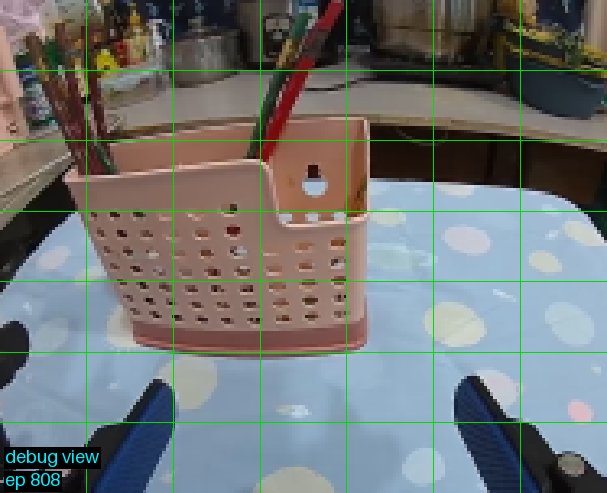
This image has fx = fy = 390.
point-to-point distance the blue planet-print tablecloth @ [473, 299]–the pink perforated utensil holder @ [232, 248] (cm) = 19.8
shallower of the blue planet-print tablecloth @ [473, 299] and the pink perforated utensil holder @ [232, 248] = pink perforated utensil holder
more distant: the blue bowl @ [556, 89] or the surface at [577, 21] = surface at [577, 21]
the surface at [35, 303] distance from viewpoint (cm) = 34.1
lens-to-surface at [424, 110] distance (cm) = 59.5
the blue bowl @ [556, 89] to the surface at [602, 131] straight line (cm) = 12.5
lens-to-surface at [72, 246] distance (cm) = 42.0
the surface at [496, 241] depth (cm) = 35.6
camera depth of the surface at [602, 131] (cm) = 57.3
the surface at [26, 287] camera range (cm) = 36.4
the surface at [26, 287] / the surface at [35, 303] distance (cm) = 4.2
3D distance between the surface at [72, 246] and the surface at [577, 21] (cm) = 122.4
